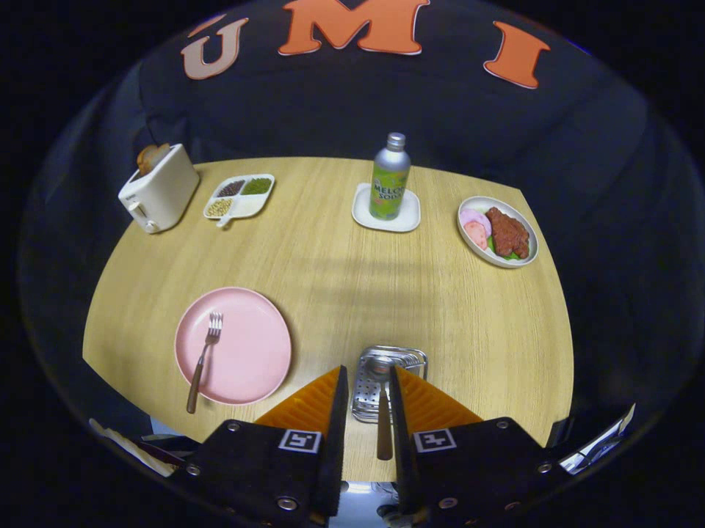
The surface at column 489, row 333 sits 0.332 meters from the camera.
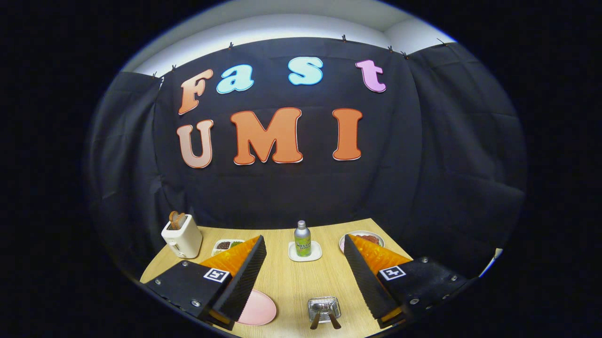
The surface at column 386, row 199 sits 0.838 meters from the camera.
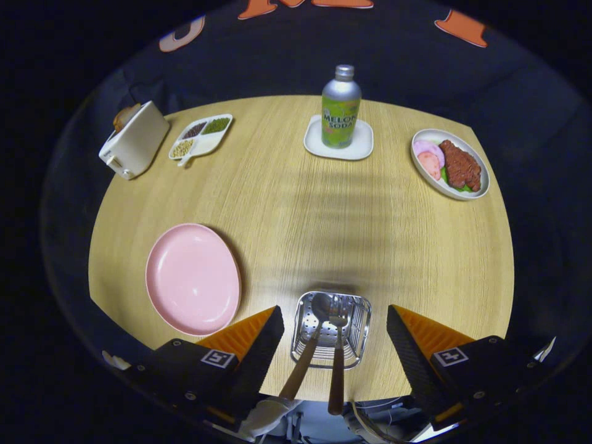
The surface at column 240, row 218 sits 0.340 meters from the camera.
